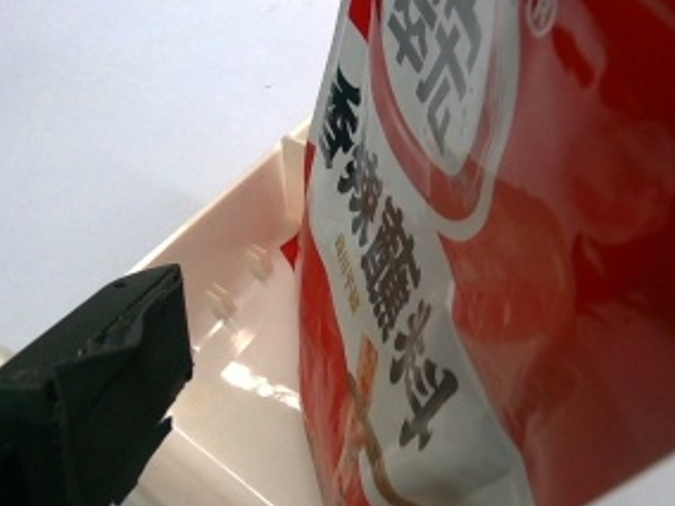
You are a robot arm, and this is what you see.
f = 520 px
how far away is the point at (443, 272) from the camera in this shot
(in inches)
3.7 in.
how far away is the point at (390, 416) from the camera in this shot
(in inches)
4.5 in.
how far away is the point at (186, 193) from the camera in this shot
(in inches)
11.3 in.
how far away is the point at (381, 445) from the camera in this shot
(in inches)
4.6 in.
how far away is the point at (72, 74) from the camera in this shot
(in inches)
14.4 in.
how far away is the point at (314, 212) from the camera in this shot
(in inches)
6.7 in.
